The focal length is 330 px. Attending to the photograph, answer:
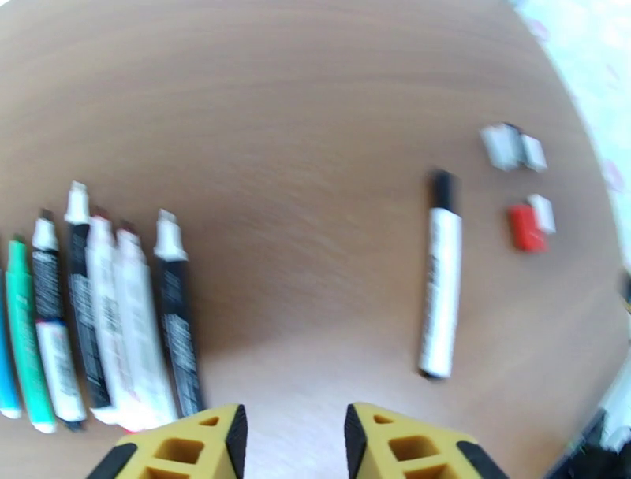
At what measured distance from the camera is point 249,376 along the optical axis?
0.578 feet

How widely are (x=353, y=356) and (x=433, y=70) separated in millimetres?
257

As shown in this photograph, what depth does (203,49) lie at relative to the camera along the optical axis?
0.206 metres

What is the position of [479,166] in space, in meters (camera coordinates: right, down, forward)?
(0.153, -0.072, 0.245)

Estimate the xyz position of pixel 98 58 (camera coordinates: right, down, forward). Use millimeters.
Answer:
(-158, -150, 186)

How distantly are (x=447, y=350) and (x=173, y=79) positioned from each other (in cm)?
26.2

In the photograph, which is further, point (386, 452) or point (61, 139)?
point (61, 139)

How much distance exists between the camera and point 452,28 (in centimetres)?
28.5

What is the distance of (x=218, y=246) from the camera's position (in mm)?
185

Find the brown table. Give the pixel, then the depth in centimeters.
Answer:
(316, 94), 21.9 centimeters

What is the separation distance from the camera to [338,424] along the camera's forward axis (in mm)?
182

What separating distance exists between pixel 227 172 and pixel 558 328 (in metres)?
0.330

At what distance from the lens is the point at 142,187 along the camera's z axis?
0.180 meters

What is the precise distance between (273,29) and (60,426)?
32.8 cm

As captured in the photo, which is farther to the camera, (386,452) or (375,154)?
(375,154)

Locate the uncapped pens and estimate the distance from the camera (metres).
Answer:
(114, 317), 0.150 metres

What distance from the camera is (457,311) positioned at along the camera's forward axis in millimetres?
214

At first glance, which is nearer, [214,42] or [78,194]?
[78,194]

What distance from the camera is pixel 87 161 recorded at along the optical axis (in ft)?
0.571
